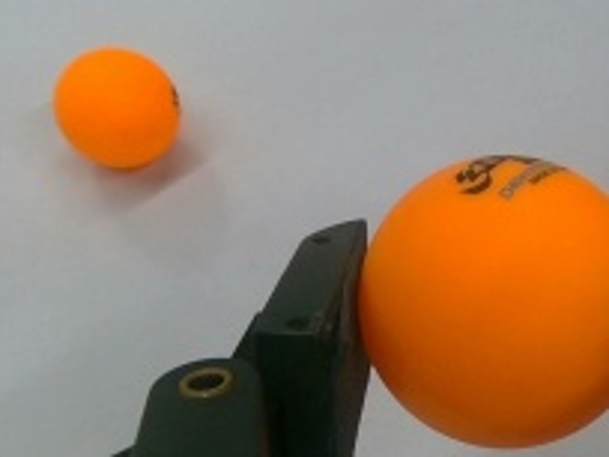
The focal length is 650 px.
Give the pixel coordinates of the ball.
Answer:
(508,321)

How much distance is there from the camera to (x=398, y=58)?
0.934 feet

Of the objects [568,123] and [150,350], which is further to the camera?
[568,123]

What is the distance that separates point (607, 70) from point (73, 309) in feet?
0.79

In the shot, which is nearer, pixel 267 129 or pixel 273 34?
pixel 267 129

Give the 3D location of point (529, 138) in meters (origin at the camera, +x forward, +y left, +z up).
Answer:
(0.259, -0.093, 0.038)

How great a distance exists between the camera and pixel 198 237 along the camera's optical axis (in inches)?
9.38

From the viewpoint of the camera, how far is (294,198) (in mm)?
246

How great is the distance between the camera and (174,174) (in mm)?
254

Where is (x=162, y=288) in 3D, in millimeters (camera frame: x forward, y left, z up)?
(228, 46, -20)

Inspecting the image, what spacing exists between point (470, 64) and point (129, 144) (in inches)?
5.75

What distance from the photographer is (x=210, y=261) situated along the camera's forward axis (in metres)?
0.23

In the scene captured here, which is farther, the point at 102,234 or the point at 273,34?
the point at 273,34

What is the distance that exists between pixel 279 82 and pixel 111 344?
0.12 m

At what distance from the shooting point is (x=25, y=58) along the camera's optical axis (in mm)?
286

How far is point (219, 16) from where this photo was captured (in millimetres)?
299

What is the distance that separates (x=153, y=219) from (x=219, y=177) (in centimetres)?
2.8

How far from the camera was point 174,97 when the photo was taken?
0.792 feet
